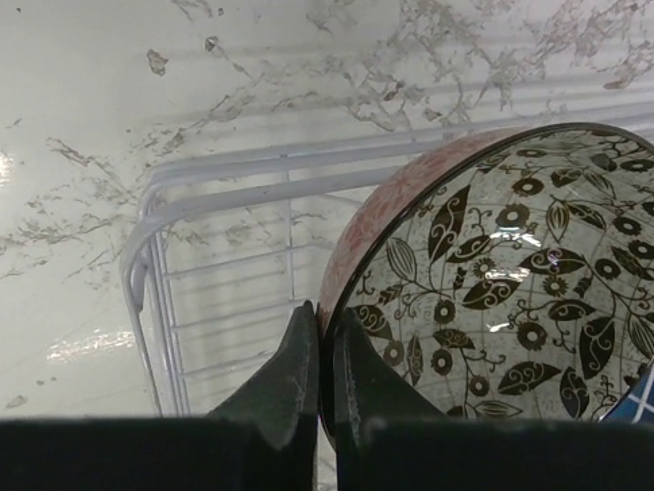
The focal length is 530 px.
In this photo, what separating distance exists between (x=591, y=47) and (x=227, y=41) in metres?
0.233

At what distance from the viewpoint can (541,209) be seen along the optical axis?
0.170 m

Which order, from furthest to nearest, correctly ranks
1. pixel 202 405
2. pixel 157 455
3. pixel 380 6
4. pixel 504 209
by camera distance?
1. pixel 202 405
2. pixel 380 6
3. pixel 504 209
4. pixel 157 455

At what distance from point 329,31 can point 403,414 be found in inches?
8.65

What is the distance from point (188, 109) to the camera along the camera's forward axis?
0.243 metres

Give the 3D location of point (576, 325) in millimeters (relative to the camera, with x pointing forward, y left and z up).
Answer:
(179, -86, -28)

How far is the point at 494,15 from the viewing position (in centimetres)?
28.9

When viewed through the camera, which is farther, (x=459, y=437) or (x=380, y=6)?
(x=380, y=6)

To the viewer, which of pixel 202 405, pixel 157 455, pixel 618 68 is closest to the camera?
pixel 157 455

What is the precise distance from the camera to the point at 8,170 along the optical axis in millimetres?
222

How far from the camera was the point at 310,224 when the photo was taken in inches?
11.59

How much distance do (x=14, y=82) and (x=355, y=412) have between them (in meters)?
0.205

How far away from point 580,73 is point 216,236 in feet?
0.823

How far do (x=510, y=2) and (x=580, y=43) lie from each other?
0.065 m

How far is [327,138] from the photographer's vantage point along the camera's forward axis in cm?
27.7

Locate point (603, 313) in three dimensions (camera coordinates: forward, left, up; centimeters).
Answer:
(17.3, -9.2, -2.3)

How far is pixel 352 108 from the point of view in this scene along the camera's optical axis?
27.6 cm

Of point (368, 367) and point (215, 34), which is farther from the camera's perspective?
point (215, 34)

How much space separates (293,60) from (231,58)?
3.0cm

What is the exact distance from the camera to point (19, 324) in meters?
0.250

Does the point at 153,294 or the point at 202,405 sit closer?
the point at 153,294

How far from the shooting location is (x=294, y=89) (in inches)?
10.21

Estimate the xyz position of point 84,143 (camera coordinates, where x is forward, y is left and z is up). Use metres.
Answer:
(0.230, 0.106, 0.044)
